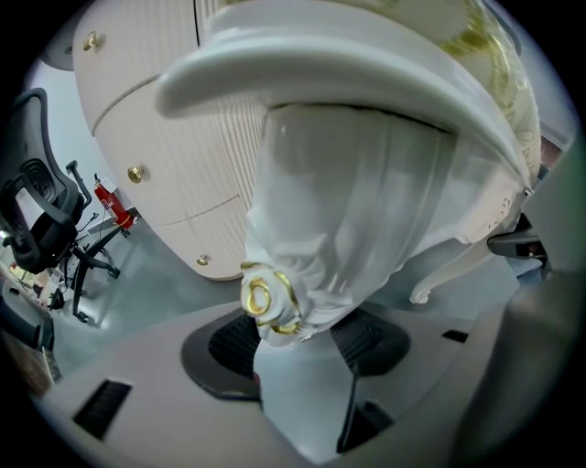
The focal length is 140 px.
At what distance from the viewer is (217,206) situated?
17.0cm

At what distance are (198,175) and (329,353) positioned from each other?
0.410m

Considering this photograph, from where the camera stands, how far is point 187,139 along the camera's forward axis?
4.11 inches

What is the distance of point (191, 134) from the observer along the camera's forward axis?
0.340ft

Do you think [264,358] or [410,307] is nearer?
[264,358]

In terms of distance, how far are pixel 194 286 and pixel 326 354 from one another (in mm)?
432

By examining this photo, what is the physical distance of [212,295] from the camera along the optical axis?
0.360 meters

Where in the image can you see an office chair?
(41, 229)

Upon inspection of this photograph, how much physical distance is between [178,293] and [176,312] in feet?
0.208

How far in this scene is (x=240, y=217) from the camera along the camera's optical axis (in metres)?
0.196

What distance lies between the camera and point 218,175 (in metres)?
0.145

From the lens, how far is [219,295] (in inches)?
14.18

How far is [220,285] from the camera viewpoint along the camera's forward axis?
14.95 inches

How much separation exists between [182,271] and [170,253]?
14.1 cm

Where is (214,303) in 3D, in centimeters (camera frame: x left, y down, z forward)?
(23.0, 20.7, 34.4)

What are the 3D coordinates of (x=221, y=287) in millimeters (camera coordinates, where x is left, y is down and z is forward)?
(221, 166, 376)
